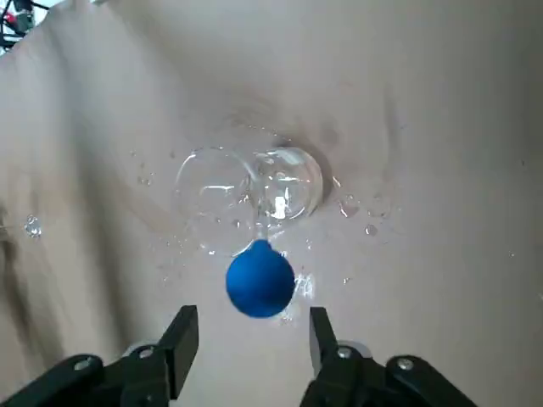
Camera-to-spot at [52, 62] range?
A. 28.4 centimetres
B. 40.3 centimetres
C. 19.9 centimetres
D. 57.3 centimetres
D
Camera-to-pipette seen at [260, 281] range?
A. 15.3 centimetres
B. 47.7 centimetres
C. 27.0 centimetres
A
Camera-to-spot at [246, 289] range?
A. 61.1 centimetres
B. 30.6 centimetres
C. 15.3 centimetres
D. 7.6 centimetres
C
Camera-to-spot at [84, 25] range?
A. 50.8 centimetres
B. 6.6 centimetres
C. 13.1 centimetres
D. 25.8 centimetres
A
